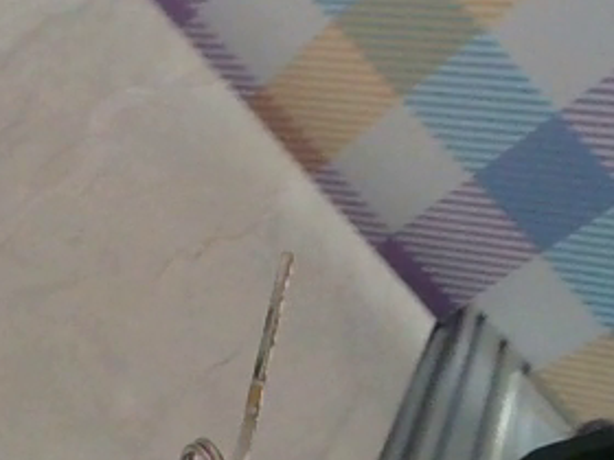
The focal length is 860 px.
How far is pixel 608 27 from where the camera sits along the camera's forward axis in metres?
0.658

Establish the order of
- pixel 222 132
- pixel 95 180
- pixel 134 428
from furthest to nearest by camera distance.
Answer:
pixel 222 132, pixel 95 180, pixel 134 428

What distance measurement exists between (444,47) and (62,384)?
1.415 feet

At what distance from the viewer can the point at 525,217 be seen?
2.413 ft

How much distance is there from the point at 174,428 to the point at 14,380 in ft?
0.302

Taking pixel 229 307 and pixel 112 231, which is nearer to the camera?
pixel 112 231

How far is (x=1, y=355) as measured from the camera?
1.283 feet

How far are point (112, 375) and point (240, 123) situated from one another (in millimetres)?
286

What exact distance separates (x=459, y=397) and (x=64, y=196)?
347 mm

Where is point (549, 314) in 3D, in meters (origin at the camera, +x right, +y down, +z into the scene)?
(0.206, 0.072, 0.763)

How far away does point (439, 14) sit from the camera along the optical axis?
69.1cm

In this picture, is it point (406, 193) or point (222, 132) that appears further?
point (406, 193)

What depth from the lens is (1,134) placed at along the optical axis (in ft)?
1.545

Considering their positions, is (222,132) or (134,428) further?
(222,132)

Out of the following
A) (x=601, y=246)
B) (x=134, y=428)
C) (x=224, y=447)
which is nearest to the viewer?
(x=134, y=428)

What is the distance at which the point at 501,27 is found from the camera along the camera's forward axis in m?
0.681

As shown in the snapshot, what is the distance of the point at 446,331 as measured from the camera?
0.719m

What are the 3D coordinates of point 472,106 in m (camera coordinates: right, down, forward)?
(0.133, -0.101, 0.712)

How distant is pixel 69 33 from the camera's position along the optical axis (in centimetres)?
57.1

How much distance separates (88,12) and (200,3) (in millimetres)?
162

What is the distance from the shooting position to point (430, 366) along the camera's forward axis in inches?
26.27

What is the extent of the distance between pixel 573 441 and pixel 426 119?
34.2 cm

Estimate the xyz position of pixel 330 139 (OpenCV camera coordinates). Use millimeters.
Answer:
(19, -80, 761)
